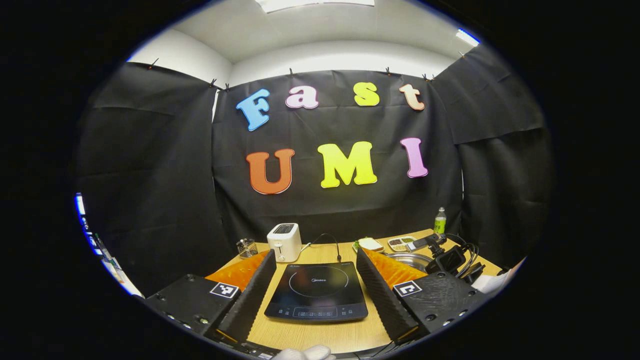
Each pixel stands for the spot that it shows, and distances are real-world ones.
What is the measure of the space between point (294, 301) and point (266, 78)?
145.4cm

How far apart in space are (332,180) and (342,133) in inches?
13.15

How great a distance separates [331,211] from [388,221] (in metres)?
0.362

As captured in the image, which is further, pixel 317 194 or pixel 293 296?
pixel 317 194

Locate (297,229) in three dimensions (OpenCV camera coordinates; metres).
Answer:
(-0.101, 0.247, 0.717)

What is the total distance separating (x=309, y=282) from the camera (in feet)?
1.353

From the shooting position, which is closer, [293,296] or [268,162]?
[293,296]

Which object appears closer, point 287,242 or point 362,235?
point 287,242

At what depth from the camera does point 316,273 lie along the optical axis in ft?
1.530

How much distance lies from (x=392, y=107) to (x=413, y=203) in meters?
0.742

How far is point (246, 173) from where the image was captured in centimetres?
89.6

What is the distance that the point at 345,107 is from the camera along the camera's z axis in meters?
0.922

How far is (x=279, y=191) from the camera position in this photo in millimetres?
901

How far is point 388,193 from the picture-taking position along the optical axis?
0.888 meters

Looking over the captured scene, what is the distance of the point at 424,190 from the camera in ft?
2.853

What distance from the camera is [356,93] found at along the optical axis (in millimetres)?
924

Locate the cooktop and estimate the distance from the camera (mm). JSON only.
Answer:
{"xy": [317, 293], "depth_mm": 352}

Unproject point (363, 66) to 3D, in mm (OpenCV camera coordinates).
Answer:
(373, -1092, 945)
